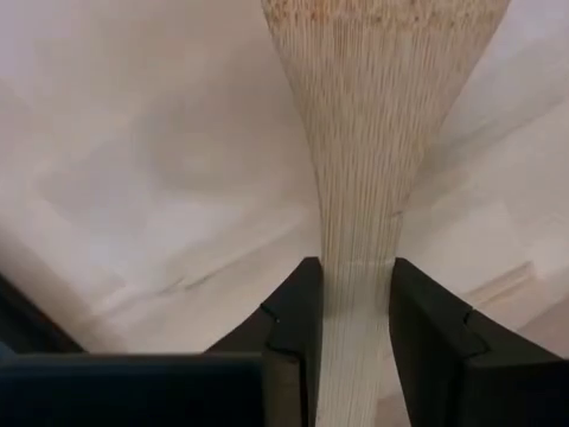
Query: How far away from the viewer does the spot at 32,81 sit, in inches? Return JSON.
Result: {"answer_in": 5.3}
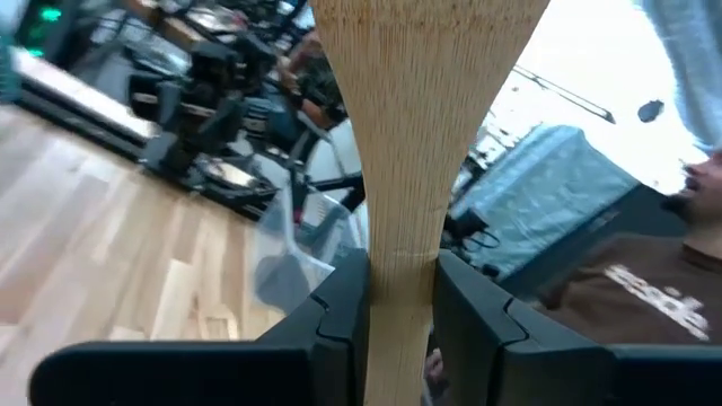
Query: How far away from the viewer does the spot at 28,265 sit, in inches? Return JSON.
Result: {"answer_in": 17.5}
